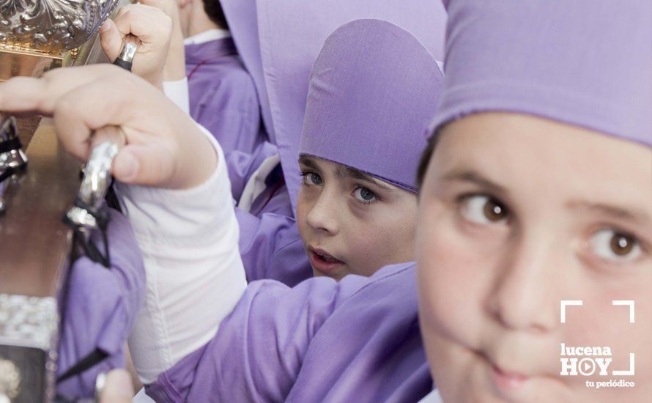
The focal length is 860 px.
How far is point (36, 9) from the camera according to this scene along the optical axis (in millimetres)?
636

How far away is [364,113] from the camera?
4.25ft

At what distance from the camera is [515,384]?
545 millimetres

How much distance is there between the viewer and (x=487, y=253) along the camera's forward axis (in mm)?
560

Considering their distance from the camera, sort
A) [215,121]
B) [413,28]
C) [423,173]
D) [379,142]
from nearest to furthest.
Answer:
[423,173]
[379,142]
[413,28]
[215,121]

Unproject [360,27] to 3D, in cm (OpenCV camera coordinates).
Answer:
(5, -27, 132)

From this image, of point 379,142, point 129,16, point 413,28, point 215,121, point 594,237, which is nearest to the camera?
point 594,237

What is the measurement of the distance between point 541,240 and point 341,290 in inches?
13.6

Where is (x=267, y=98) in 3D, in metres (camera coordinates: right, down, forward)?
(-0.12, -0.22, 1.82)

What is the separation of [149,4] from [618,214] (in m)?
1.01

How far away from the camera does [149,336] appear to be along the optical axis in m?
0.73

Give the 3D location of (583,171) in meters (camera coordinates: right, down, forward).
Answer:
(0.15, -0.02, 0.51)

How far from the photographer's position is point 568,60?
1.76 ft

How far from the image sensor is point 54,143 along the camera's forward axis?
1.99 feet

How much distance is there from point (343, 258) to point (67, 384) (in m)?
0.78

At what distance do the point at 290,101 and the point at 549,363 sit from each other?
44.3 inches

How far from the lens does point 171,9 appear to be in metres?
1.42

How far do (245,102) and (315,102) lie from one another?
61 centimetres

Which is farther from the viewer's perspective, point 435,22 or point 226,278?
point 435,22

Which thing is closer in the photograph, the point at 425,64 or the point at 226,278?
the point at 226,278

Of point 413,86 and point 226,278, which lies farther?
point 413,86

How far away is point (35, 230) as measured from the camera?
0.48m

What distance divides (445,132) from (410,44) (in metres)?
0.74
